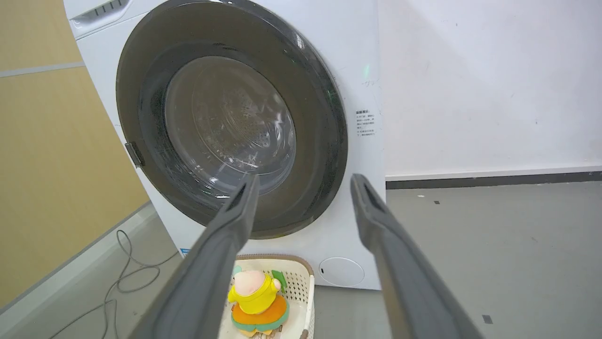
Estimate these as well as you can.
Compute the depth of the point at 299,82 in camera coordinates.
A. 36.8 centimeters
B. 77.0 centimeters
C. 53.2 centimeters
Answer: A. 36.8 centimeters
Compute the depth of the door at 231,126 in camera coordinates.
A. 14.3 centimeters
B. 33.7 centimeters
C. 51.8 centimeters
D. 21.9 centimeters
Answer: C. 51.8 centimeters
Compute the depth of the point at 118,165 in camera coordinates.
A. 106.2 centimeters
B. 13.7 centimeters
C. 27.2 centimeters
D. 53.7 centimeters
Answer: A. 106.2 centimeters
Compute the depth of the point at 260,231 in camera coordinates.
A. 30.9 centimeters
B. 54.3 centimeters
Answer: B. 54.3 centimeters
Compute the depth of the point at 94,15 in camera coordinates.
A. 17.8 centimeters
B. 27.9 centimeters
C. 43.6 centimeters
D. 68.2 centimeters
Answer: C. 43.6 centimeters
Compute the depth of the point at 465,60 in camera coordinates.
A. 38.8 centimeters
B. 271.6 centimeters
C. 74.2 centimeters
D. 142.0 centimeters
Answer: C. 74.2 centimeters
